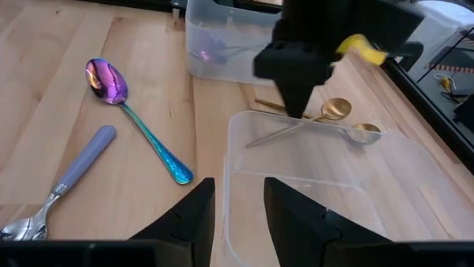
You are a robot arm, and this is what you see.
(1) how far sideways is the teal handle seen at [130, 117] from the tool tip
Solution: 11.8 centimetres to the left
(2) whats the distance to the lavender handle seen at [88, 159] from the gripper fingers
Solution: 20.3 centimetres
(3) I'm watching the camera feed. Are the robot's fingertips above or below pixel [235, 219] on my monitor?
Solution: above
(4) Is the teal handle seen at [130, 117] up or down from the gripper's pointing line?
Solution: down
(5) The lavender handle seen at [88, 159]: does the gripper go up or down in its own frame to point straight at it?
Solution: down
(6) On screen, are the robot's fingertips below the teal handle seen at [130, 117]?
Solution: yes
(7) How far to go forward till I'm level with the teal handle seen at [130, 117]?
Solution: 20.4 centimetres
